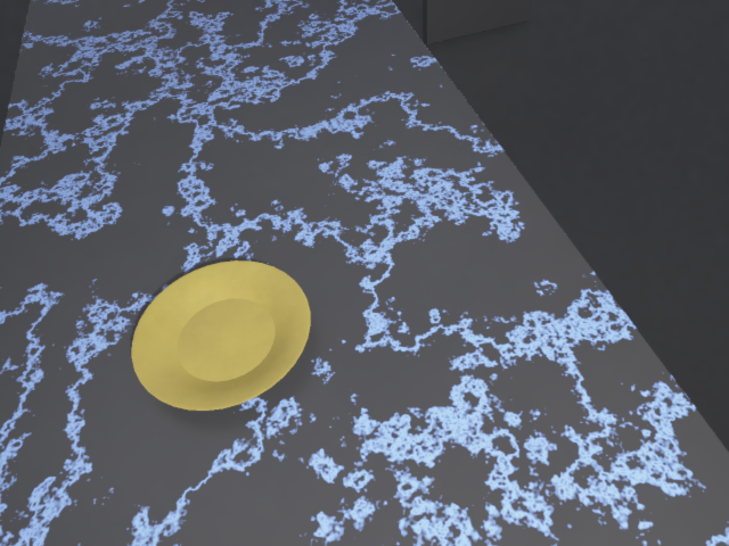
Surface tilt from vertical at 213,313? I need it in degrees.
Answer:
90°
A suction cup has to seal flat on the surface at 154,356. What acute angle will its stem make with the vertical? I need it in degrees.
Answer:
25°
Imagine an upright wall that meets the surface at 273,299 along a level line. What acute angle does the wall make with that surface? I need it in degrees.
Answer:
64°
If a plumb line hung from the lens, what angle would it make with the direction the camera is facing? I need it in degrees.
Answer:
40°
